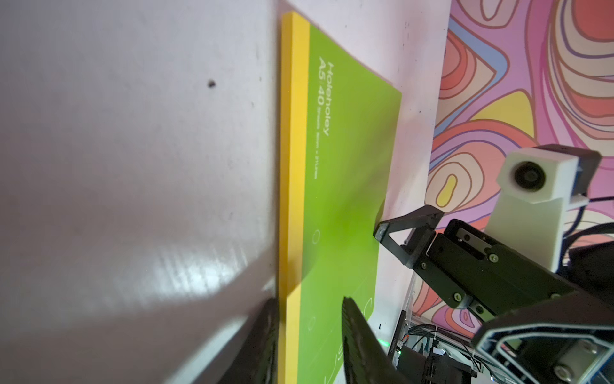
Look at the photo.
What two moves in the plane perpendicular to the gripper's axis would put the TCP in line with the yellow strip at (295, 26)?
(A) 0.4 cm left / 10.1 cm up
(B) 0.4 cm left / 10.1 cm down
A

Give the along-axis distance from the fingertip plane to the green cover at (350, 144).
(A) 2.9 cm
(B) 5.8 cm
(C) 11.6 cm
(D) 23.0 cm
B

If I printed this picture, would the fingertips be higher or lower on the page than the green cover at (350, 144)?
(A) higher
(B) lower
B

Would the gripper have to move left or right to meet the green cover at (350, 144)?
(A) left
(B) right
B

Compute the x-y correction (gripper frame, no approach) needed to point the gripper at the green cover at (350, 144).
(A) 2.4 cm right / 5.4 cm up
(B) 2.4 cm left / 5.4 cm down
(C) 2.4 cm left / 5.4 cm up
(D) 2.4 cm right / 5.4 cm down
A

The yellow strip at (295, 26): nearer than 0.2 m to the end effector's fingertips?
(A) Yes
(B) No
A

